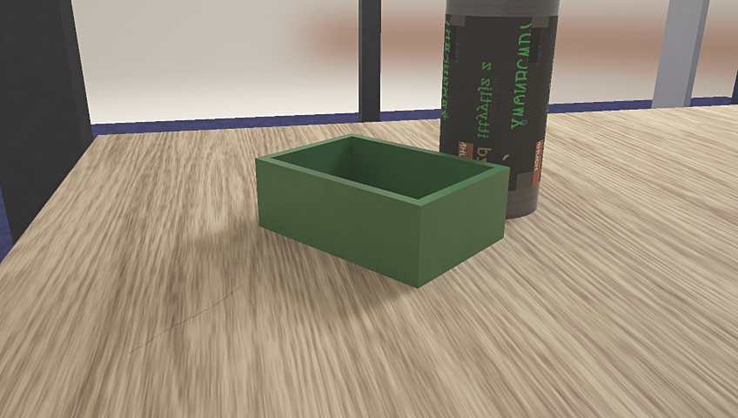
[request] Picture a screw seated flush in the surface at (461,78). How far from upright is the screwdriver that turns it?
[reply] 90 degrees
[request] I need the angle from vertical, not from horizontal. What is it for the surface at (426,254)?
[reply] 0 degrees
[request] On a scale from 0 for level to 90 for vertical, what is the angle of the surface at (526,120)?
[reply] 90 degrees
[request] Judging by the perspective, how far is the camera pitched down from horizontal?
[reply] 21 degrees
